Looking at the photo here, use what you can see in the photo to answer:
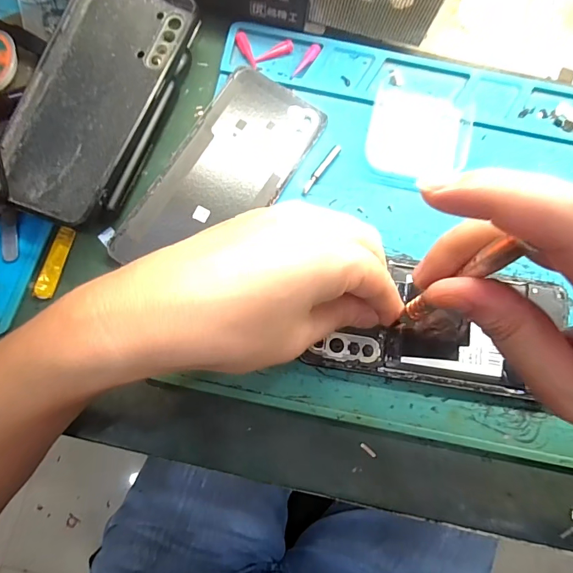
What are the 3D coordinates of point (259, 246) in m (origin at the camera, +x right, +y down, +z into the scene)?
(-0.011, -0.016, 0.158)

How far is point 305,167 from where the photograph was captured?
0.849ft

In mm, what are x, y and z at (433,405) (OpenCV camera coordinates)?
(86, 71, 236)

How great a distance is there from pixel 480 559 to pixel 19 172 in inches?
23.43

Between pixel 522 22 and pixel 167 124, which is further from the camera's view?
pixel 522 22

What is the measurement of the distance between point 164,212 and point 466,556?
50.6 cm

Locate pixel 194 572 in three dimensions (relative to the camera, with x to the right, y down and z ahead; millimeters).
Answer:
(-95, 292, 387)

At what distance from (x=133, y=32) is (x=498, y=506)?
0.360 m

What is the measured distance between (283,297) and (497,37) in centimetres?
28.1

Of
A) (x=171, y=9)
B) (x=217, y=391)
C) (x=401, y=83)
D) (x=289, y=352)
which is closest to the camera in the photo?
(x=289, y=352)

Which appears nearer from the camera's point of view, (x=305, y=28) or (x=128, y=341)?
(x=128, y=341)

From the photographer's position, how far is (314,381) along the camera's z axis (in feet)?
0.767

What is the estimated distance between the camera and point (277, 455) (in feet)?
0.737

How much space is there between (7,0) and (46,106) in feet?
0.323

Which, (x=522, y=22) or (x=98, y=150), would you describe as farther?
(x=522, y=22)

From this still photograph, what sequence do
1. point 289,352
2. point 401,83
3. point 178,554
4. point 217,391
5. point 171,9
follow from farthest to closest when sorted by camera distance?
point 178,554 → point 401,83 → point 171,9 → point 217,391 → point 289,352

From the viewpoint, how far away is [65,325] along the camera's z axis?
0.461 feet

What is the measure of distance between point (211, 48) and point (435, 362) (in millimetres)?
255

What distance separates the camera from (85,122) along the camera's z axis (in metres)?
0.235

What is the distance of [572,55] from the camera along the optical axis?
0.302m

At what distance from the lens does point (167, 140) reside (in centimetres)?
26.0

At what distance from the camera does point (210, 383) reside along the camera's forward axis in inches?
9.00

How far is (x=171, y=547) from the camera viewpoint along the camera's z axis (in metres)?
0.395
